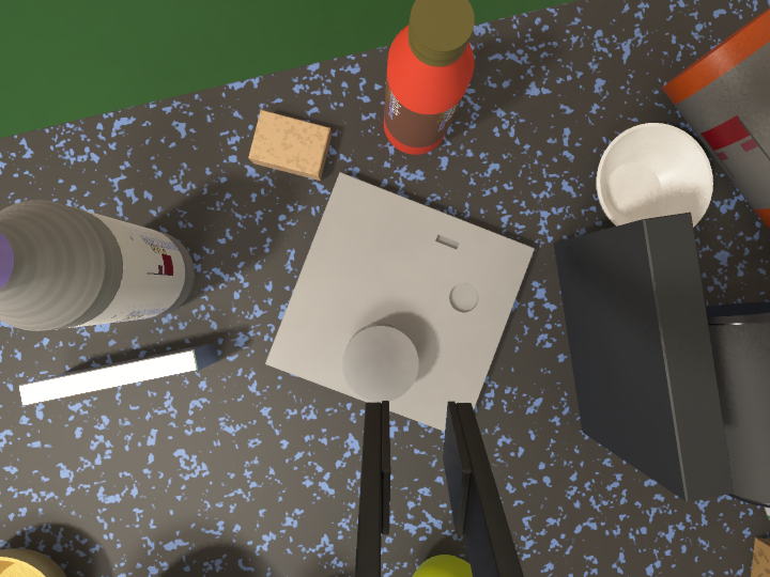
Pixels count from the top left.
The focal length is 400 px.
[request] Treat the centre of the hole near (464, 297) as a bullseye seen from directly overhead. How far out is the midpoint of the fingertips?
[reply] 6.4cm
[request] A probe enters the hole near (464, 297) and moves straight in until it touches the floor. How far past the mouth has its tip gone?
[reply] 0.4cm
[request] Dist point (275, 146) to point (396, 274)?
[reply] 12.4cm
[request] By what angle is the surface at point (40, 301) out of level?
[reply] 56 deg
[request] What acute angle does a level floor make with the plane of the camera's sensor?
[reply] 2 deg
